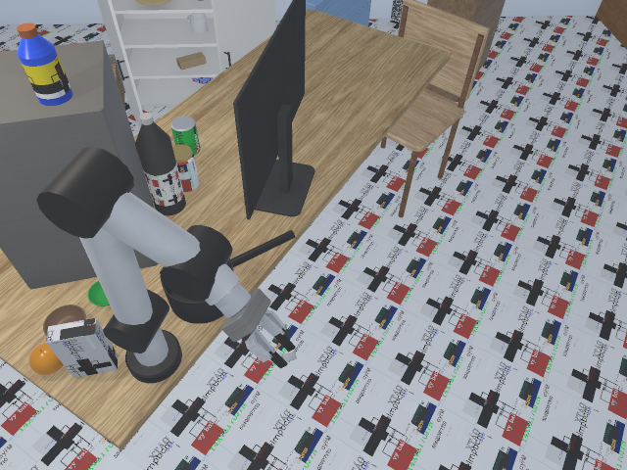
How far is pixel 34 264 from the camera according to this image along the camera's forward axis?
1203 mm

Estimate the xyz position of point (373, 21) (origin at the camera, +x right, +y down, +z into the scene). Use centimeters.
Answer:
(46.2, -164.2, 386.2)

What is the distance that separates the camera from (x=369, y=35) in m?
2.114

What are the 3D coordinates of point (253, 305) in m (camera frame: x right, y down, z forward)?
(-0.106, 0.125, 0.887)

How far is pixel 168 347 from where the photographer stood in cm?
113.1

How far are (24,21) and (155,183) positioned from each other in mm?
3224

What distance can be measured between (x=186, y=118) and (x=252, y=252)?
56.5 centimetres

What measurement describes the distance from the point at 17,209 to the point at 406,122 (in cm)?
168.8

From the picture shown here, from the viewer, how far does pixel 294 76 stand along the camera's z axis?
1398 millimetres

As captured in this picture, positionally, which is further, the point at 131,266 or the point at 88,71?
the point at 88,71

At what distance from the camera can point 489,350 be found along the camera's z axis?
6.828 ft

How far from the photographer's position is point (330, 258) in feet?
7.783

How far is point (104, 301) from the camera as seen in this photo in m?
1.241

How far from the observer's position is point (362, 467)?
177.4 cm

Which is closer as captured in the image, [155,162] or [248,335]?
[248,335]

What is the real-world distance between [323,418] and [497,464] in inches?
25.00

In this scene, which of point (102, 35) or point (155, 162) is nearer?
point (155, 162)
